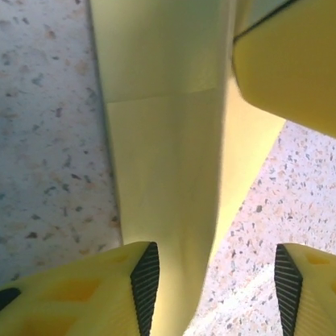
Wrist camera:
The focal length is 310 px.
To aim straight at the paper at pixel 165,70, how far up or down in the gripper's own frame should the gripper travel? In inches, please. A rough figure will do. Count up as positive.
2

